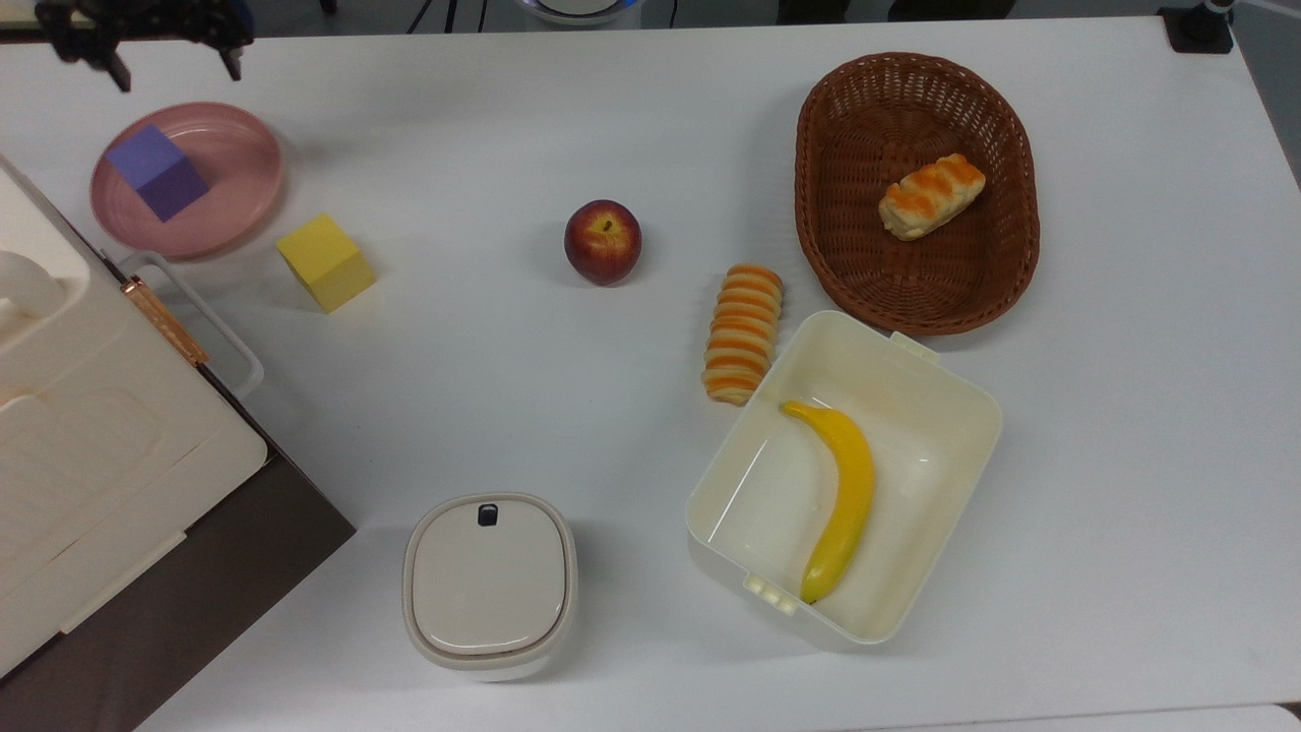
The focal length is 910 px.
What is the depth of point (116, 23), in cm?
69.2
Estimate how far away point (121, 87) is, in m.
0.767
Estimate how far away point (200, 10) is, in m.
0.731
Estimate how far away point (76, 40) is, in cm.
72.6
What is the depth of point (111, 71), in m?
0.748
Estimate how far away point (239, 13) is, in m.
0.722
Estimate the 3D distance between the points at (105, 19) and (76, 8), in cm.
1.9
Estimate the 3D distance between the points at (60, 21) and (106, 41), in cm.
3.1
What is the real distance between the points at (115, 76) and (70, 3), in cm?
7.7
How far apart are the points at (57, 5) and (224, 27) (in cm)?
11.5
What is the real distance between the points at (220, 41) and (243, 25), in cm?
2.7
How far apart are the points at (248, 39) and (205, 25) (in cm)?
3.2
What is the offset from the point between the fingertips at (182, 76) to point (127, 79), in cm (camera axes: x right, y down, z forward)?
-4.2, 0.6, -0.9
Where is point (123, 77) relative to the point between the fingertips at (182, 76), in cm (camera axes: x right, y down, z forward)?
-4.0, 0.7, -1.9
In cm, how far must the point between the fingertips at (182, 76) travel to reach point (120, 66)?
4.6
